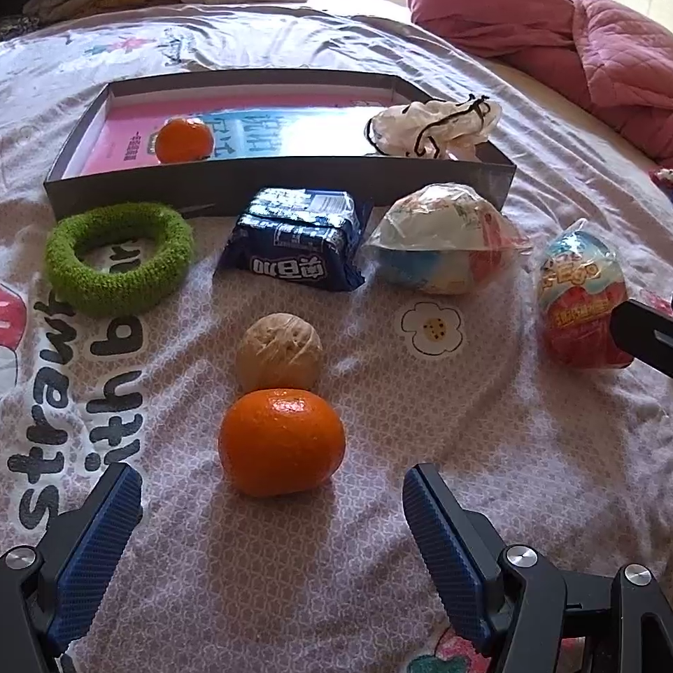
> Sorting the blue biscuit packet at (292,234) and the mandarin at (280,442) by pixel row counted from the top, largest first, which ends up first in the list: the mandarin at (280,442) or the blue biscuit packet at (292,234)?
the mandarin
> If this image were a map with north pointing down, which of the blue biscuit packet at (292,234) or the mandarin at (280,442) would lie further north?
the mandarin
